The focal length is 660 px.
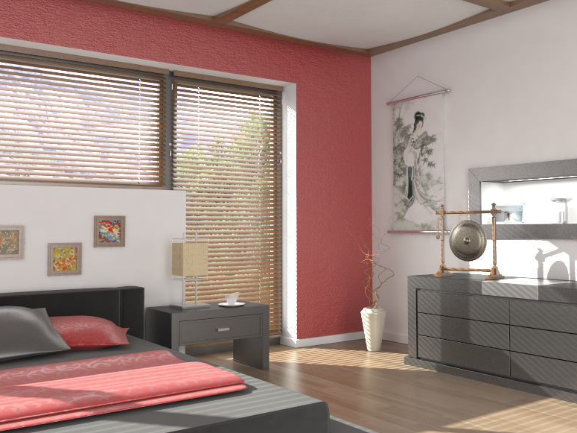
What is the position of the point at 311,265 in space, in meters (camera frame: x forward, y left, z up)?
(5.34, -0.19, -0.40)

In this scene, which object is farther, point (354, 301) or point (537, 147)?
point (354, 301)

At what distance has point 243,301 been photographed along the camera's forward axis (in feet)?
15.4

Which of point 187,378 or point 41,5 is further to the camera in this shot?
point 41,5

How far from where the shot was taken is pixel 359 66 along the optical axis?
18.6 feet

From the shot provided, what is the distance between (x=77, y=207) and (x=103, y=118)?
74 centimetres

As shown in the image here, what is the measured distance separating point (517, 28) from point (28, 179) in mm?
3418

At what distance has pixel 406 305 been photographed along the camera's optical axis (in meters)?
5.35

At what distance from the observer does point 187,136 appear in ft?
16.3

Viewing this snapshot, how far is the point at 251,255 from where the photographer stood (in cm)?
530

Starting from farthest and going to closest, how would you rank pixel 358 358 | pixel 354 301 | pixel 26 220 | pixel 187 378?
pixel 354 301, pixel 358 358, pixel 26 220, pixel 187 378

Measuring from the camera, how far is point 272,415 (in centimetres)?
228

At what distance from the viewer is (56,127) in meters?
4.42

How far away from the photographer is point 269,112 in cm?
542

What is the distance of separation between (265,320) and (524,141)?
213 centimetres

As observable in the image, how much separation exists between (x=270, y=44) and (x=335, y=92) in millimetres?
713

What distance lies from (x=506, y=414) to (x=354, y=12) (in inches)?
101

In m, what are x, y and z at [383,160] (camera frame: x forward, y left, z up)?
(5.60, -0.81, 0.48)

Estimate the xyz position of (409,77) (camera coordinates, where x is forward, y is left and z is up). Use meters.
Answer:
(5.34, -0.99, 1.14)

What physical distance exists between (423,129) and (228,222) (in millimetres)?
1703

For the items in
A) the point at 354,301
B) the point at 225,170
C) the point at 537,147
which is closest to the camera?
the point at 537,147

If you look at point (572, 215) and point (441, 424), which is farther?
point (572, 215)

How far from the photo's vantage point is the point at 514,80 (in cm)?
449
